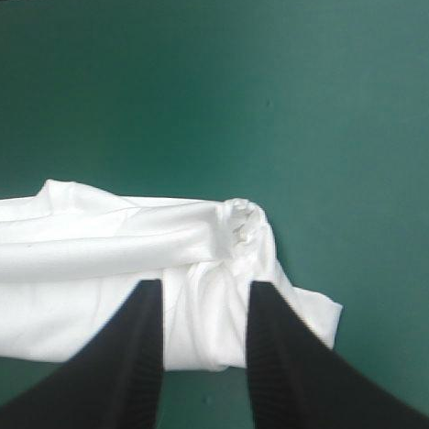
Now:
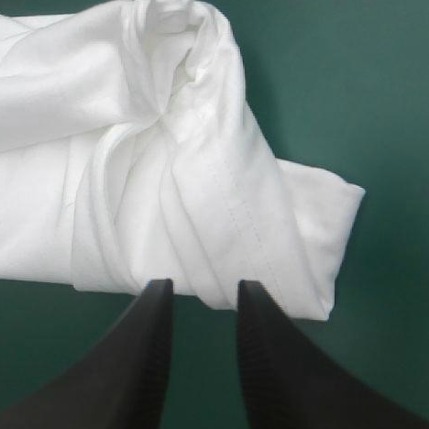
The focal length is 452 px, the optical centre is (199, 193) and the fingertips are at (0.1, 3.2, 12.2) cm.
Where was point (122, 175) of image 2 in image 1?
[201, 293]
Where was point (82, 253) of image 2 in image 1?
[178, 341]
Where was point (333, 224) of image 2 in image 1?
[326, 325]
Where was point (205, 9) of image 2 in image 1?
[254, 206]
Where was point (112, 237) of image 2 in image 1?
[201, 329]
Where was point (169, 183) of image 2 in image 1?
[233, 297]
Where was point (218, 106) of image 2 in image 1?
[259, 256]
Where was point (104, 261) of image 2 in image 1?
[194, 345]
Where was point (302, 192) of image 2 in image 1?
[309, 306]
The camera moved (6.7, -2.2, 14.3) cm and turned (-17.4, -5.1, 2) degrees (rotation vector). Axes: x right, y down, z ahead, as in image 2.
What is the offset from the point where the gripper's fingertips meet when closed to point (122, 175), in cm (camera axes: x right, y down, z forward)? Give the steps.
In image 1: (201, 293)
Lens distortion: small
Corrected for the turn = (201, 293) rotated by (17.4, 5.1, -2) degrees = (242, 153)
Parallax in x = 242 - 122 = 120 px
Pixels from centre = 242 - 199 = 43 px
Depth = (focal length · move right - pixels from centre · move ahead) / parallax = (452 · 6.7 - 43 · 14.3) / 120 = (3028.4 - 614.9) / 120 = 2413.5 / 120 = 20.1 cm
Right of the camera = (x - centre x) · depth / focal length = (122 - 199) · 20.1 / 452 = -3.4 cm
Down from the camera = (y - centre y) · depth / focal length = (175 - 193) · 20.1 / 452 = -0.8 cm
Offset = (right, down, depth) - fingertips = (-3.4, -0.8, 20.1) - (0.1, 3.2, 12.2) = (-3.5, -4.0, 7.9) cm
Is that point where the fingertips would close? no
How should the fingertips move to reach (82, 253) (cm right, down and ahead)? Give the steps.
In image 1: (178, 341)
Lens distortion: small
Corrected for the turn = (178, 341) rotated by (17.4, 5.1, -2) degrees = (221, 199)
Parallax in x = 221 - 82 = 139 px
Pixels from centre = 221 - 199 = 22 px
Depth = (focal length · move right - pixels from centre · move ahead) / parallax = (452 · 6.7 - 22 · 14.3) / 139 = (3028.4 - 314.6) / 139 = 2713.8 / 139 = 19.5 cm
Right of the camera = (x - centre x) · depth / focal length = (82 - 199) · 19.5 / 452 = -5.0 cm
Down from the camera = (y - centre y) · depth / focal length = (253 - 193) · 19.5 / 452 = 2.6 cm
Offset = (right, down, depth) - fingertips = (-5.0, 2.6, 19.5) - (0.1, 3.2, 12.2) = (-5.1, -0.6, 7.3) cm
Is that point where the fingertips would close? no
